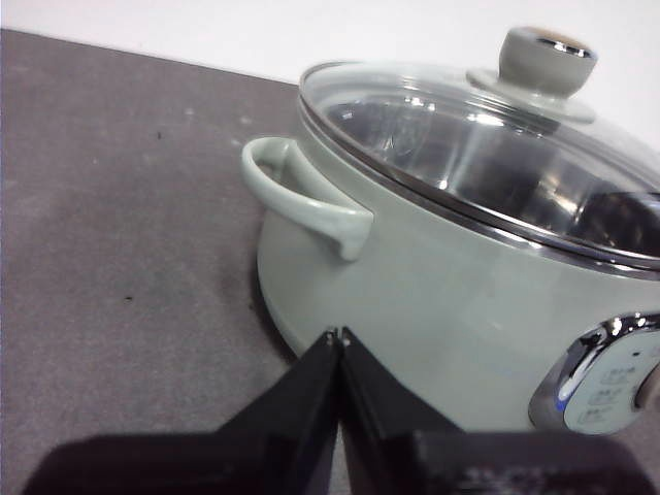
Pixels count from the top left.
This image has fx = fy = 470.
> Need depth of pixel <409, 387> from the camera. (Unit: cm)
Approximately 21.3 cm.
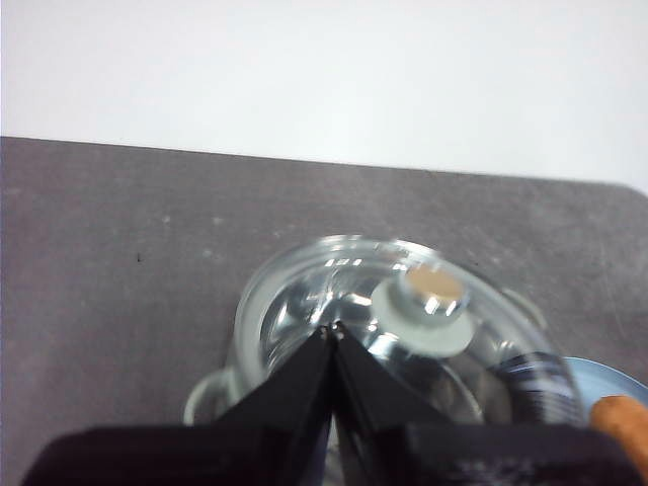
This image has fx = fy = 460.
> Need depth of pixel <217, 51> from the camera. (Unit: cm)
Approximately 69.3 cm.
